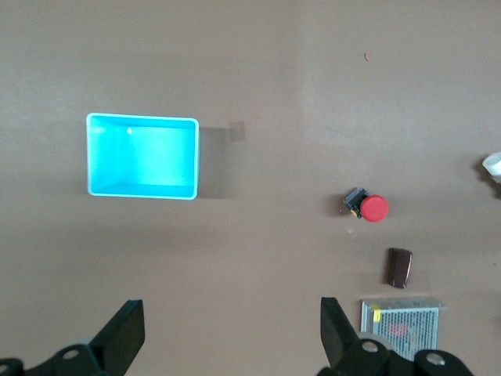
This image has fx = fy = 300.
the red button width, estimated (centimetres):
3.9
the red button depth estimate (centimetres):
41.9
